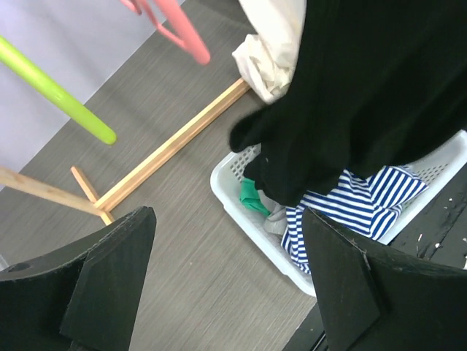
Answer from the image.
After mirroring the image left-to-right, is the striped cloth at (365,205) on the right or left side?
Answer: left
To move the striped cloth at (365,205) away from the middle of the image, do I slide it right or left?
Answer: right
Which side of centre would the basket at (436,168) appear on in a copy of this photo wrongly mirrored left-to-right once, right or left?
Answer: left
